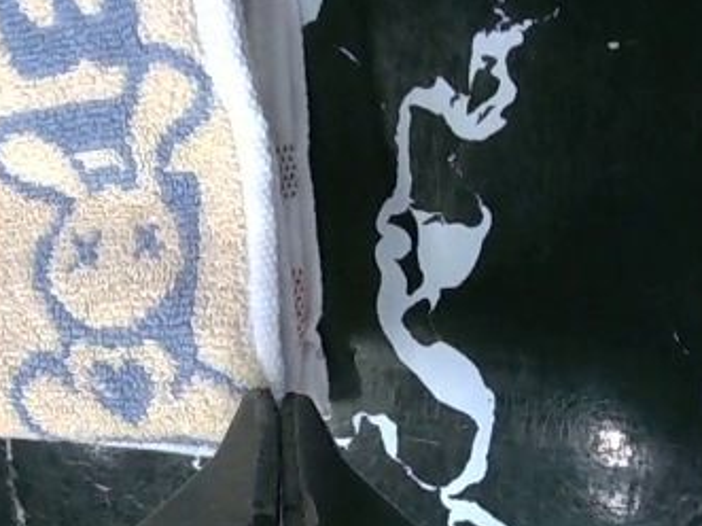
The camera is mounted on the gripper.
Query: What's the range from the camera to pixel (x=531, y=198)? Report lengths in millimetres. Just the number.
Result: 163
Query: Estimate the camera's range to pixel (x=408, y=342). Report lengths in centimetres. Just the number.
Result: 17.8
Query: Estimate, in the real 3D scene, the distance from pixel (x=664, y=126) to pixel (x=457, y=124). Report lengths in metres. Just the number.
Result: 0.037
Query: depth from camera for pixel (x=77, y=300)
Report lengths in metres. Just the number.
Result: 0.163
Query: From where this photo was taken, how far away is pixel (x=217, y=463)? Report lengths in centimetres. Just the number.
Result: 10.6
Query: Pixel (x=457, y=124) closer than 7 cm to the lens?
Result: No
